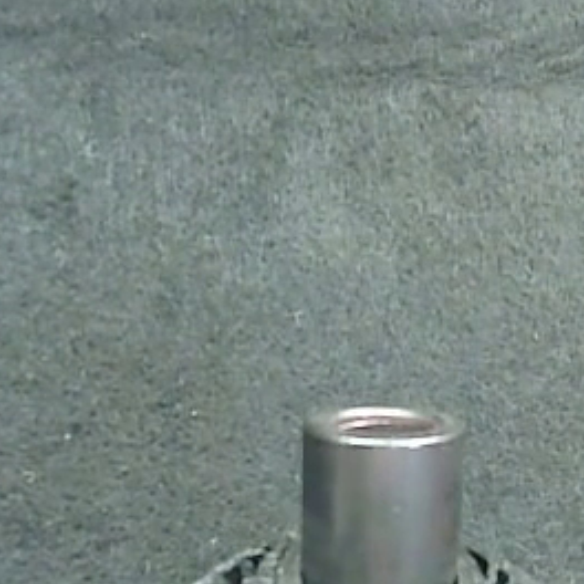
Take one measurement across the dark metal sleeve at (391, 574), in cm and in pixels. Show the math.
Real span ≈ 1.9 cm
Opposite edges: (302, 570), (454, 577)
Span in pixels = √((454 - 302)² + (577 - 570)²) = 152 px
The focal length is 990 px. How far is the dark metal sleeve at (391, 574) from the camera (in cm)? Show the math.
Depth = focal length · real span / span in pixels = 990 · 1.9 / 152 = 12.4 cm
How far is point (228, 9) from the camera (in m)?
0.176
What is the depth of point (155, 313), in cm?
15.8
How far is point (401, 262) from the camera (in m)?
0.173
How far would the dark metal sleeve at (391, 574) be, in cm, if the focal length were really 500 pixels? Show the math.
Depth = focal length · real span / span in pixels = 500 · 1.9 / 152 = 6.2 cm
